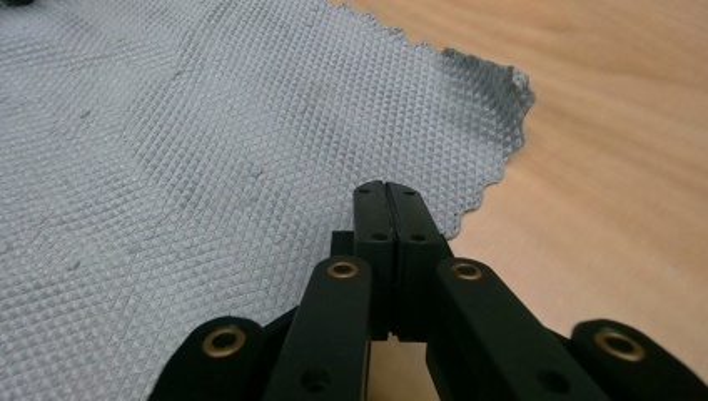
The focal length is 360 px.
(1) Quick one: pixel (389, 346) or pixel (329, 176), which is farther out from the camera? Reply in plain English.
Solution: pixel (329, 176)
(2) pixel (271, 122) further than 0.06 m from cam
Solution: Yes.
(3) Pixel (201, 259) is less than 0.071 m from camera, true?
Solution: No.
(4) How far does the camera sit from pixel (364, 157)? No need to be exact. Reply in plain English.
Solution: 0.11 m.
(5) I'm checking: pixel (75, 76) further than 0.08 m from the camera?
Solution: Yes.
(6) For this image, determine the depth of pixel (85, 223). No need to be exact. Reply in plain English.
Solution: 0.11 m.
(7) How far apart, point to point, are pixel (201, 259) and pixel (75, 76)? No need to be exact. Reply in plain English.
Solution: It's about 0.11 m.
